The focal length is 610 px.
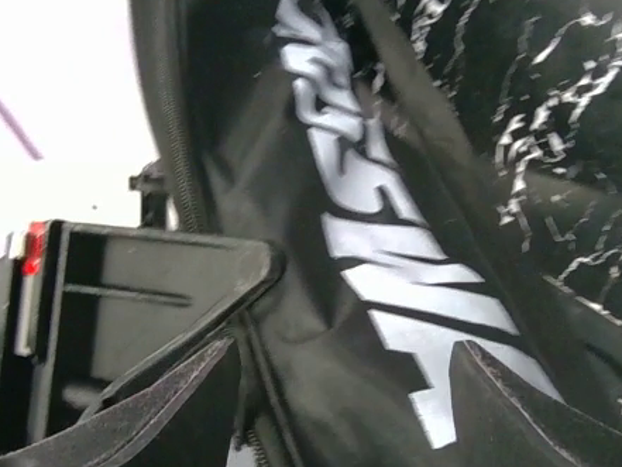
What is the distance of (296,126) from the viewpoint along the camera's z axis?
0.25 m

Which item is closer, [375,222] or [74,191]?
[375,222]

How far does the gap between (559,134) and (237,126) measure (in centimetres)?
21.1

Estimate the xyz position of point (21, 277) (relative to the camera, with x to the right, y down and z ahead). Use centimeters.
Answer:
(-10.3, 1.6, 22.4)

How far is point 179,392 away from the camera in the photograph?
0.10 meters

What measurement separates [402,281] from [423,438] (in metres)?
0.06

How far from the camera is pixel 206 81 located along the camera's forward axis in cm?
26.6

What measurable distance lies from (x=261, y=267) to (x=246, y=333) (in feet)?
0.07

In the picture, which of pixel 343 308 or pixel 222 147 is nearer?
pixel 343 308

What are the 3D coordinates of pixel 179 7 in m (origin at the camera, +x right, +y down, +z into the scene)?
(-0.056, -0.097, 0.272)

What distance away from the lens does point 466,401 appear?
125 millimetres

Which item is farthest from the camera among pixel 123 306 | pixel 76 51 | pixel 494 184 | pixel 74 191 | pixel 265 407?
pixel 76 51

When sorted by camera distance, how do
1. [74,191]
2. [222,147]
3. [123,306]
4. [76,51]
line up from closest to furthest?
1. [123,306]
2. [222,147]
3. [74,191]
4. [76,51]

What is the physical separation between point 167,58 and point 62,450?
0.20 meters

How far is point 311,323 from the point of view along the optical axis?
0.620 ft

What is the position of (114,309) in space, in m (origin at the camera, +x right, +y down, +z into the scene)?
(-0.070, 0.028, 0.223)

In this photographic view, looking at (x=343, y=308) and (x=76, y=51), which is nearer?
(x=343, y=308)

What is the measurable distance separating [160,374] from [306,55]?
0.17 metres

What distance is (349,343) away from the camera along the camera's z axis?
182 mm

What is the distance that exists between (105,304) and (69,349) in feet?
0.07

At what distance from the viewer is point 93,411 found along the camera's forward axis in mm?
210

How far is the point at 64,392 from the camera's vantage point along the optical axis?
220mm

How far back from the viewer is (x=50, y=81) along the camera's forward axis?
30.02 inches
